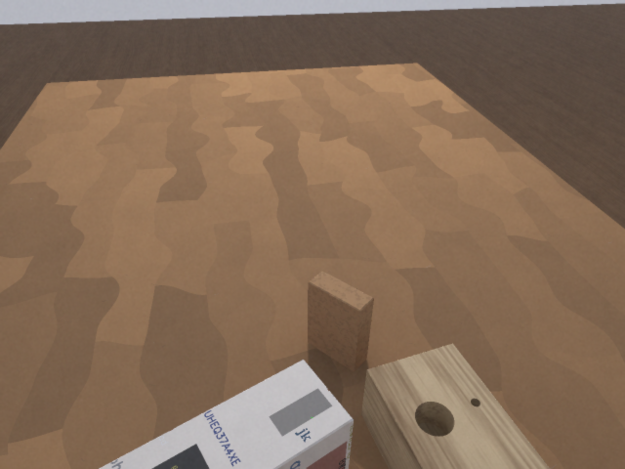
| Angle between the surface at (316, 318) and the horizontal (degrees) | 90 deg |
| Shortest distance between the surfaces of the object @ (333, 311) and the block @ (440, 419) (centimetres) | 3.7 centimetres |
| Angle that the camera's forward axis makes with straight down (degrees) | 54 deg |
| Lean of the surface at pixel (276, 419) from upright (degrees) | 90 deg |
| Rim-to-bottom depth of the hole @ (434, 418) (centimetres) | 2.4 centimetres |
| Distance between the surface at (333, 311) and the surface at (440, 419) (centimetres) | 10.8 centimetres |
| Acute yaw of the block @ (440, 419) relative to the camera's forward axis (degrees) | 21 deg |
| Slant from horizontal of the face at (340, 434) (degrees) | 89 deg |
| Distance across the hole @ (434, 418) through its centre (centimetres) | 2.4 centimetres |
